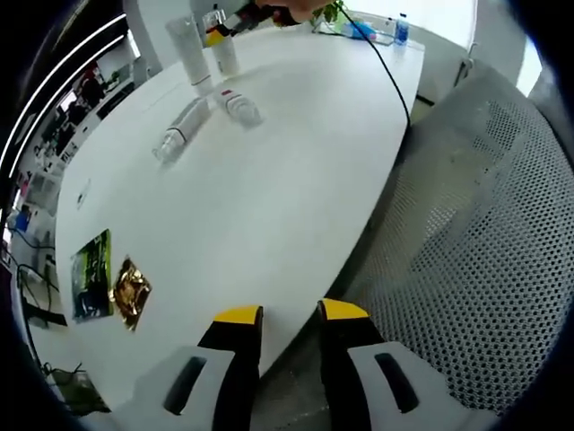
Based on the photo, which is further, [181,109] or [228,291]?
[181,109]

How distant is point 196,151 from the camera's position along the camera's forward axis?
21.5 centimetres

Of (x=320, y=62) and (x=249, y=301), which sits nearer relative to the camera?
(x=249, y=301)

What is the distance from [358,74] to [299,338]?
44.5cm

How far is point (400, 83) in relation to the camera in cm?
28.3

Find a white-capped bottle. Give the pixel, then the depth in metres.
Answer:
(239, 105), 0.211 metres

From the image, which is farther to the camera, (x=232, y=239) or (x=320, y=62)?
(x=320, y=62)

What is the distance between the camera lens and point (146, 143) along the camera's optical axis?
0.830ft

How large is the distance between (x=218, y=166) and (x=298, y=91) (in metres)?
0.187

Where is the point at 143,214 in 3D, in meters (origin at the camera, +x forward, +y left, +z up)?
(0.179, 0.178, 0.002)

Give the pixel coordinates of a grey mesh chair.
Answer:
(484, 252)

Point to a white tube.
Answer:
(189, 50)

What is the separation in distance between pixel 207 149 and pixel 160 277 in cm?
15.9

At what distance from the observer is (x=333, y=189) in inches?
6.70

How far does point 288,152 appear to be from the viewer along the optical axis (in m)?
0.196

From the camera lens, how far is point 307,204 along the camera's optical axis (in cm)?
16.5

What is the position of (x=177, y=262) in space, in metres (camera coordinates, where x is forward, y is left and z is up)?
(0.150, 0.104, -0.043)

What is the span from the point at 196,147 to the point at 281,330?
0.231 meters

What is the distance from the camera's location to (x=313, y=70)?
31.1 centimetres

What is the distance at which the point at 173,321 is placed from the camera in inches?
4.91

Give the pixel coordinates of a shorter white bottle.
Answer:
(221, 50)

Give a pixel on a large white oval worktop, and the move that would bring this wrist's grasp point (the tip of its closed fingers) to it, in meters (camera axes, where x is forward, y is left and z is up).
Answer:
(269, 197), offset (0.047, 0.016, 0.067)
